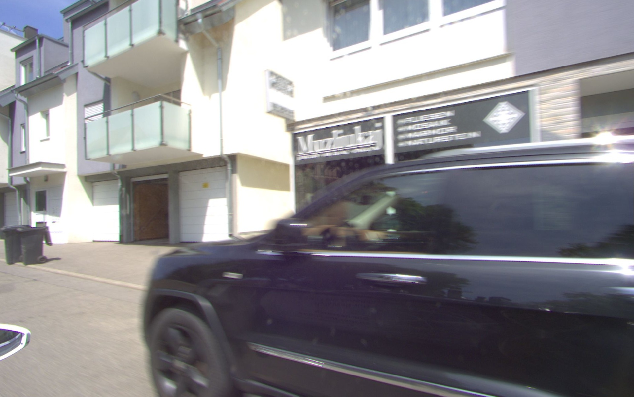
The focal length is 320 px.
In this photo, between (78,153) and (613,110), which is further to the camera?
(78,153)

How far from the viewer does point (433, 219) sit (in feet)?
5.21

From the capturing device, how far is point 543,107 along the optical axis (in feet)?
15.8

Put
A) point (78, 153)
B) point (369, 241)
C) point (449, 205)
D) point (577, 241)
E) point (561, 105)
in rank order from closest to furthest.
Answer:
point (449, 205) < point (577, 241) < point (369, 241) < point (561, 105) < point (78, 153)

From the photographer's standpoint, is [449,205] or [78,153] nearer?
[449,205]

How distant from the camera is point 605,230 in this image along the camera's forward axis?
2.40 m

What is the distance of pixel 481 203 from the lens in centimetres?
158

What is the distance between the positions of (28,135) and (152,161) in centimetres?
711

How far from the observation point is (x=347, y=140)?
648 cm

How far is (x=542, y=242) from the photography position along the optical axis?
2568 mm

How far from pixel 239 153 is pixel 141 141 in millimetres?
2590

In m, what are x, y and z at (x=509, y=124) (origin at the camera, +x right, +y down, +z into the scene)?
(2.99, -1.20, 5.05)

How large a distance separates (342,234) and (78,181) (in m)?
13.9

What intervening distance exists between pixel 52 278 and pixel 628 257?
29.0ft

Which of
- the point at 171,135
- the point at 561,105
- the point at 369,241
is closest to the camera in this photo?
the point at 369,241

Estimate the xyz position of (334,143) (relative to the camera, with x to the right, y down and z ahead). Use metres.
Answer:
(0.36, -1.19, 6.63)

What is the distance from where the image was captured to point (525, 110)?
16.3 ft

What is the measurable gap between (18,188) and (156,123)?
460 inches

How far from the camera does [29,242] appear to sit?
807cm

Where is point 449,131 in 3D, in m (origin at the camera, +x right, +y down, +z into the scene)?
(2.23, -1.18, 5.47)

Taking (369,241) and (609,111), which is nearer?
(369,241)

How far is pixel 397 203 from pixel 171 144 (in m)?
7.25

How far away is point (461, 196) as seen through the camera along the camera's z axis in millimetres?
1521
